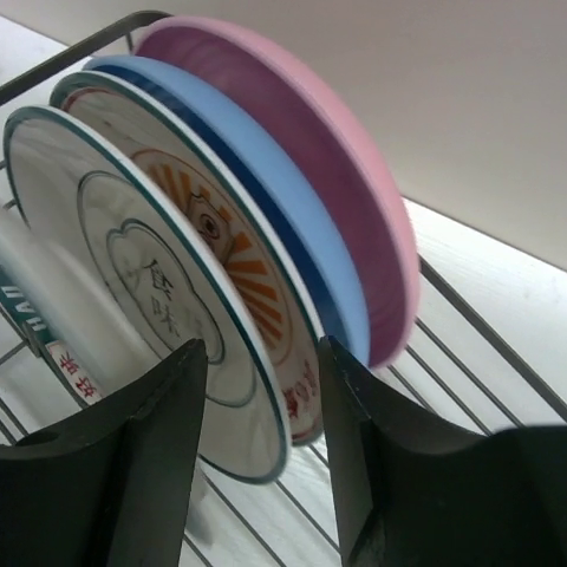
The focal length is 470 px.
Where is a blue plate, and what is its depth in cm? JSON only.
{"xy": [285, 197], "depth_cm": 15.3}
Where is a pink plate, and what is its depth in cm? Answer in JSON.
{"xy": [243, 64], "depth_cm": 16.9}
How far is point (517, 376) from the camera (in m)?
0.353
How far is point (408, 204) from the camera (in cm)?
38.2
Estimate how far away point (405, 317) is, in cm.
18.9
